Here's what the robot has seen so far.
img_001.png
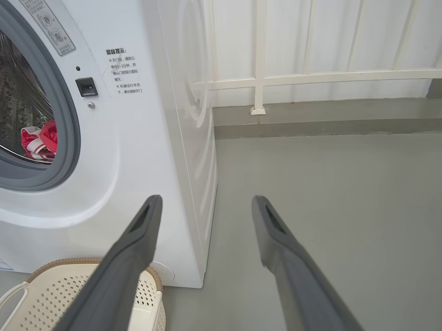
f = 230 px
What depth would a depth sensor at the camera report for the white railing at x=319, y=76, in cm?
104.9 centimetres from the camera.
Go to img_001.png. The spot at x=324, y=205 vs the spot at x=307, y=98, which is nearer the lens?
The spot at x=324, y=205 is the nearer one.
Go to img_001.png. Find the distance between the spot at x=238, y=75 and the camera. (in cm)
Depth: 111.0 centimetres.
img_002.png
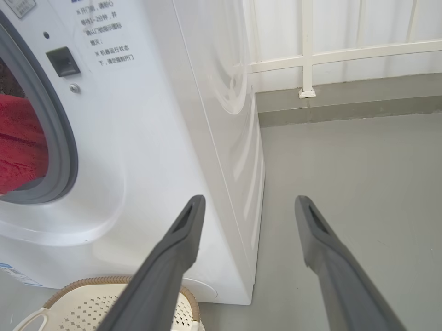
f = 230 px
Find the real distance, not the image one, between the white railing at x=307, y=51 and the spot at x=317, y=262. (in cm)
Straight line: 101.7 centimetres.
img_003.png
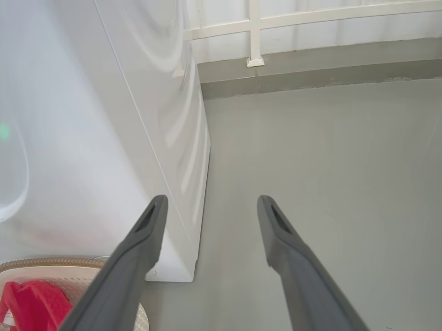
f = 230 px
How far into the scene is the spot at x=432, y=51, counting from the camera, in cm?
I'd say 86.9 centimetres.
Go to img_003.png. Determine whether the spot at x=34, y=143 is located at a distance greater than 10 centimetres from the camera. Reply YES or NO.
YES
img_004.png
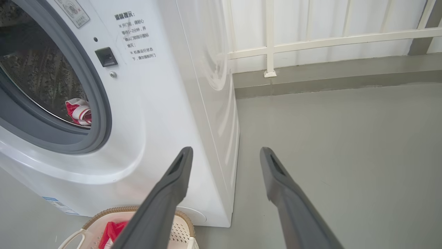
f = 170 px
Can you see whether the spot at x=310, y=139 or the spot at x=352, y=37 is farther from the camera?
The spot at x=352, y=37 is the more distant one.
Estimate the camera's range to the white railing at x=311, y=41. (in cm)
Somewhere near 91.4 centimetres.
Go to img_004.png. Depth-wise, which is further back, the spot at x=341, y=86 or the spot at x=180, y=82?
The farther one is the spot at x=341, y=86.
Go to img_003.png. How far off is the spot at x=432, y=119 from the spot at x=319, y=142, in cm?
Around 34.8 centimetres.
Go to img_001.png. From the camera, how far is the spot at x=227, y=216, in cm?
Close to 70.4 centimetres.
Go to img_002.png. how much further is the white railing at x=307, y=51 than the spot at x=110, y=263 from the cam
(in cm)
The white railing at x=307, y=51 sits 49.5 centimetres further back.
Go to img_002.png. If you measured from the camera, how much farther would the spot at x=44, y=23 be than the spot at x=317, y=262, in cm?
The spot at x=44, y=23 sits 10.8 centimetres further back.
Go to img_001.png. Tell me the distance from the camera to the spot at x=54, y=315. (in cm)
43.6 centimetres.
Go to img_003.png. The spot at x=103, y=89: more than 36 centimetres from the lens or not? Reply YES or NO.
NO
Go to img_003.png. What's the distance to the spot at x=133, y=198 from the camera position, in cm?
About 23.5 centimetres from the camera.
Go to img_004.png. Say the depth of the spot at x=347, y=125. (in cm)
The camera is 69.3 centimetres from the spot at x=347, y=125.
